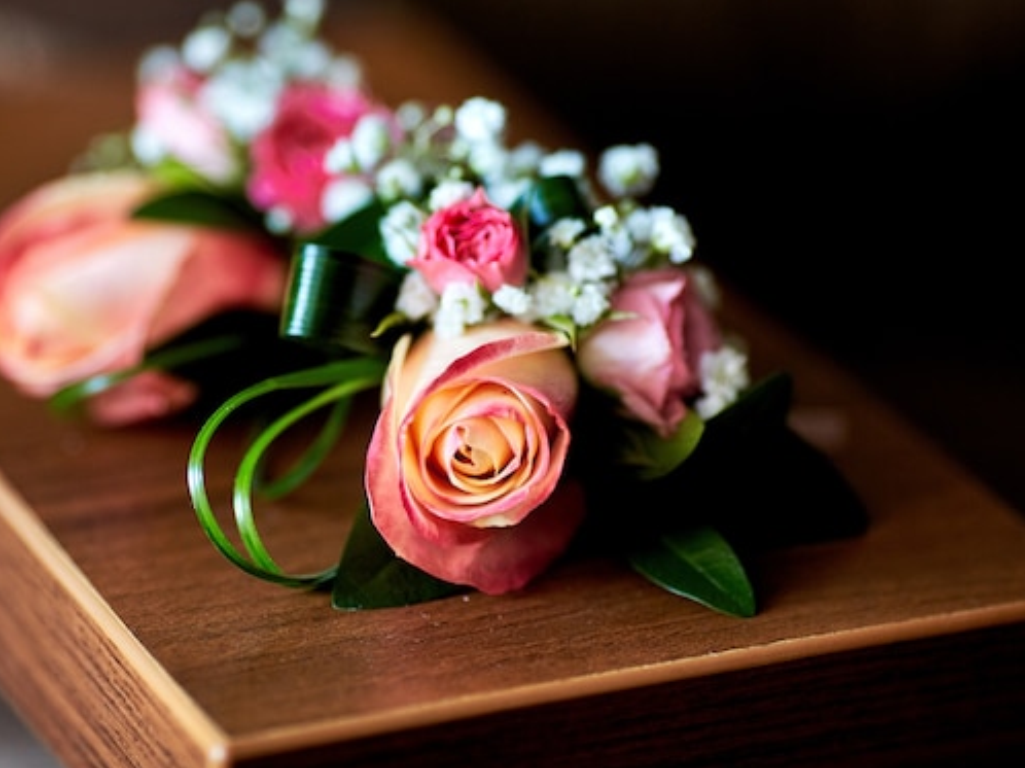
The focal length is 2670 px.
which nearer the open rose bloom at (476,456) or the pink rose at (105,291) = open rose bloom
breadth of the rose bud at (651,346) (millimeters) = 24
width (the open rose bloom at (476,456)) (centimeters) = 5
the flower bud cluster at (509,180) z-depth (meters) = 0.52
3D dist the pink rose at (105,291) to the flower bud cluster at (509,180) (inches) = 4
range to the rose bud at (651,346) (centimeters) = 50
